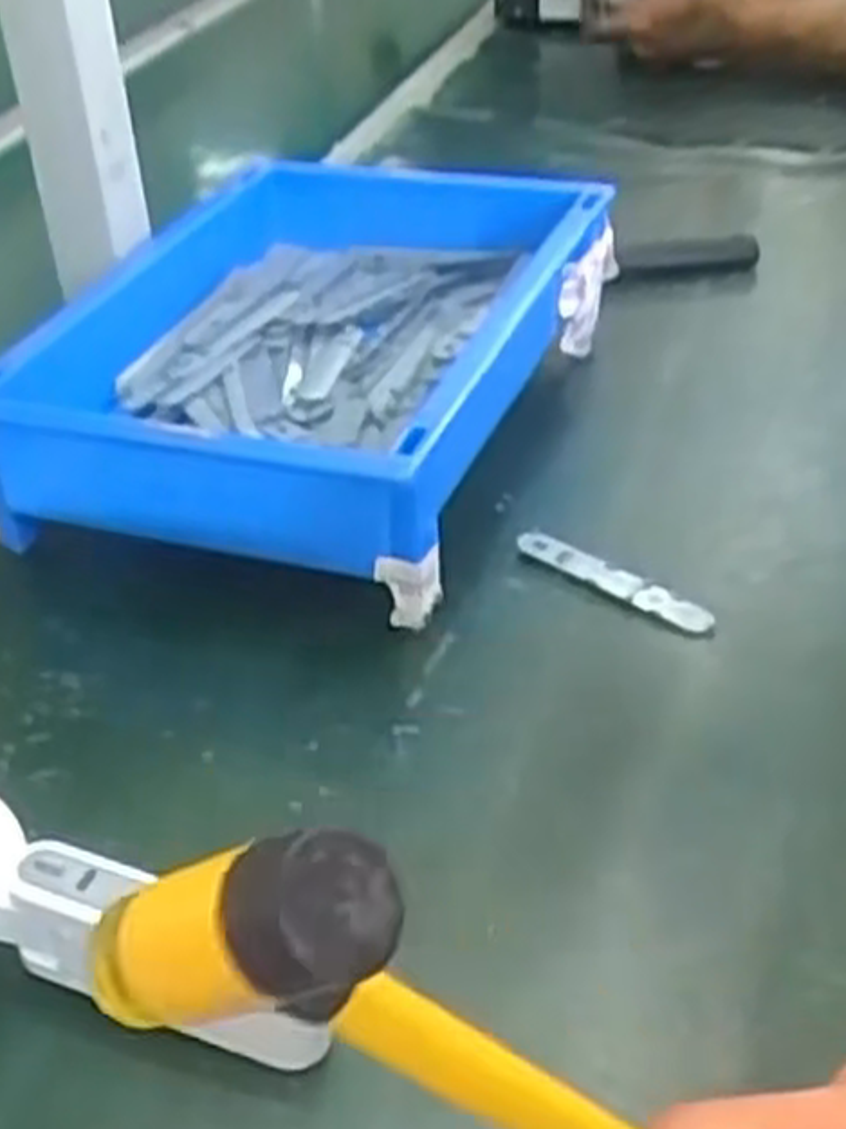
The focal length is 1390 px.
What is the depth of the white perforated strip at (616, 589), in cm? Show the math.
Opposite edges: (517, 537), (713, 628)
Actual span: about 9.2 cm
Span in the image = sqrt((713 - 517)^2 + (628 - 537)^2) = 216 px
Depth = focal length * actual span / span in the image = 1390 * 9.2 / 216 = 59.2 cm
